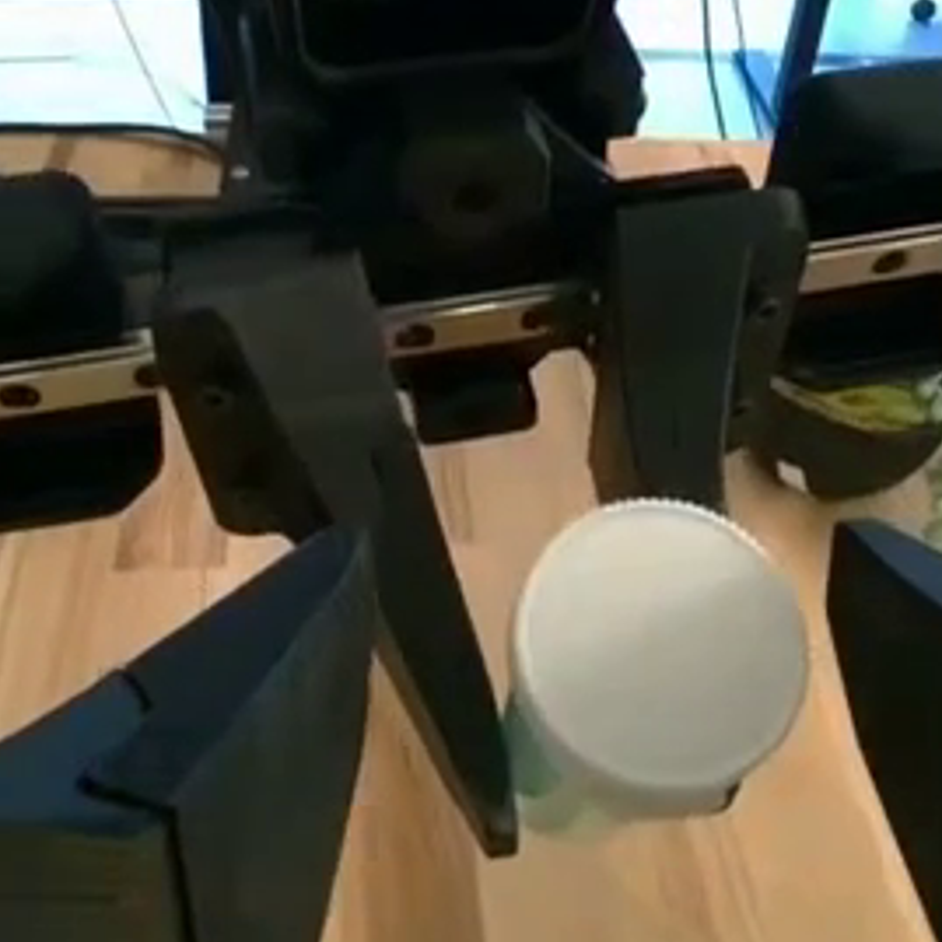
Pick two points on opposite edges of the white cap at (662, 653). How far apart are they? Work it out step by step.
Real span: about 2.9 cm
Endpoints: (525, 585), (792, 718)
Apparent span = sqrt((792 - 525)^2 + (718 - 585)^2) = 298 px
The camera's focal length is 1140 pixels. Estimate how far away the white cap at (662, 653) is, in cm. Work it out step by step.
Distance = focal length * real span / apparent span = 1140 * 2.9 / 298 = 11.1 cm
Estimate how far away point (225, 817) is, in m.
0.065
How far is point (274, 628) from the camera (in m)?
0.081
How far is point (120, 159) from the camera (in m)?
0.688
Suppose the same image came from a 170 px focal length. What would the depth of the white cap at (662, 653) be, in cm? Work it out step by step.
Distance = focal length * real span / apparent span = 170 * 2.9 / 298 = 1.7 cm
